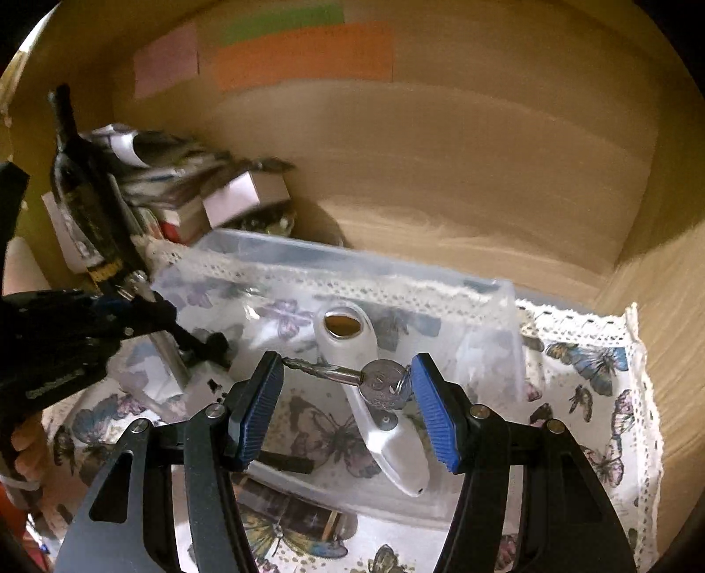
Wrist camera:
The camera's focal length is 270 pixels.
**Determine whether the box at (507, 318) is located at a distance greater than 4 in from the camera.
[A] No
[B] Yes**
B

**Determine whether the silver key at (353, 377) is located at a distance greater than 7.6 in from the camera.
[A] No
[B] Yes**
A

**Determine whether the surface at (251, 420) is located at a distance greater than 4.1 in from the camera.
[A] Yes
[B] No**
B

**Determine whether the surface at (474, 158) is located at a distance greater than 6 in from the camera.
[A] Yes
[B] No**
A

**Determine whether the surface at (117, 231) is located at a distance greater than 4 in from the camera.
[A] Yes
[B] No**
A

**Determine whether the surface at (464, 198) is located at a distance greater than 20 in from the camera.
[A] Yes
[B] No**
B

